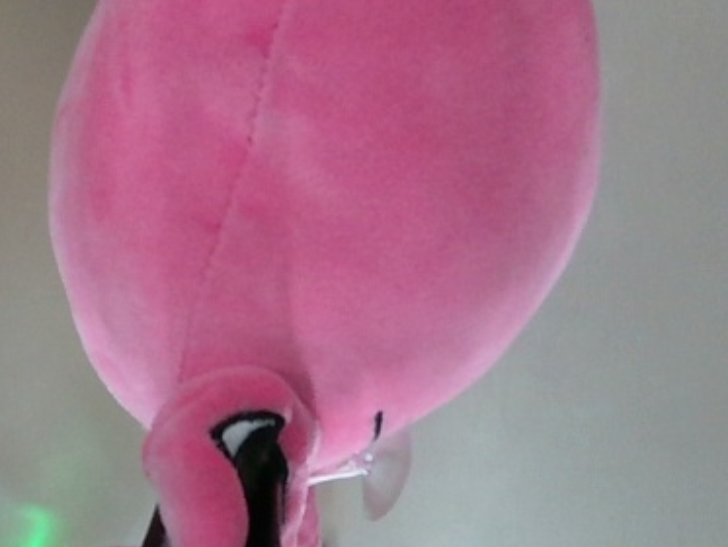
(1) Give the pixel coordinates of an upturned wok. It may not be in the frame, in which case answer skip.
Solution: skip
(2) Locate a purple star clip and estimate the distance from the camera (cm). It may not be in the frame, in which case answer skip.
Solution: skip
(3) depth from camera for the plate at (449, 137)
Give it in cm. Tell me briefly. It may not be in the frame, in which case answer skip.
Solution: skip
(4) Give the pixel coordinates of the pink toy. It may not be in the frame, in which case answer skip.
Solution: (330, 126)
